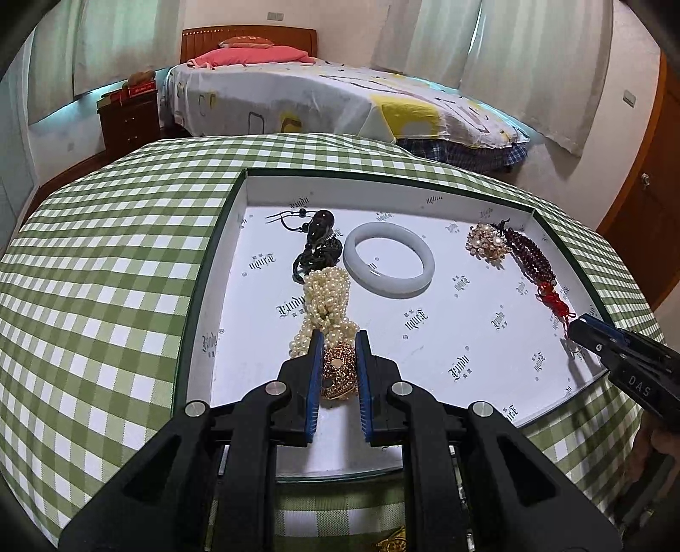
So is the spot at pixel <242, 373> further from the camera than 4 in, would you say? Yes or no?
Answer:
Yes.
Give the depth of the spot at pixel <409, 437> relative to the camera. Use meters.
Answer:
0.056 m.
